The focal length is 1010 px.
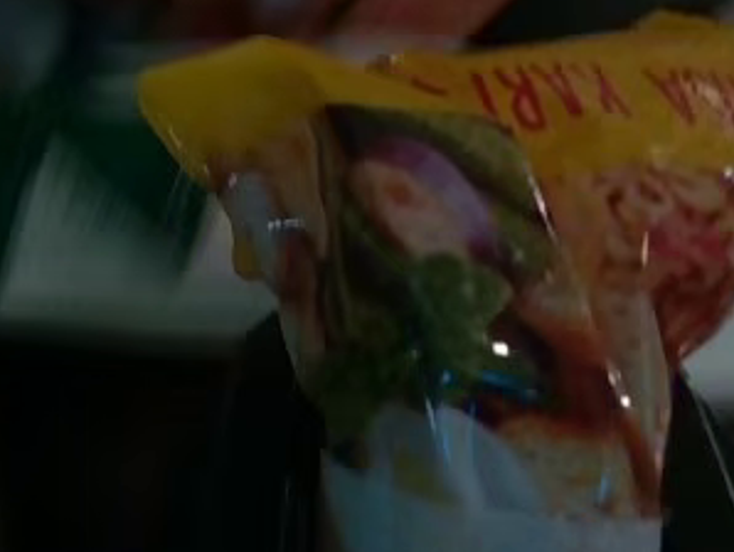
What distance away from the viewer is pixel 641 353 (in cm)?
6.9

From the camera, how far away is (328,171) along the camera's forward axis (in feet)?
0.227

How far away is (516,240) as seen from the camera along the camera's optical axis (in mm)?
66

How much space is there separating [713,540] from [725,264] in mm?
19

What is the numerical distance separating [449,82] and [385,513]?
31 millimetres

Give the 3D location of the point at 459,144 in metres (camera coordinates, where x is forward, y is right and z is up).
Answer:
(0.068, 0.006, 0.009)

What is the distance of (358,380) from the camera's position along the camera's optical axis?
66 millimetres

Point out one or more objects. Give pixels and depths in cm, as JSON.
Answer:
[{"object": "yellow snack wrapper", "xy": [523, 269], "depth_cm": 6.5}]

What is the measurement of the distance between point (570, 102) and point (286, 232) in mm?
23

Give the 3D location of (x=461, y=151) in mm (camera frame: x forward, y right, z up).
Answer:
(67, 6, 8)

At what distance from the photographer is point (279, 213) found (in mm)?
72

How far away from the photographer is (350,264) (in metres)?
0.067

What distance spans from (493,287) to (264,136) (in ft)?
0.070

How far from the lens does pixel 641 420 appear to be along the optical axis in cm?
6.7

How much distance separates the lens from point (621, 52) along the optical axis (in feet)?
0.263
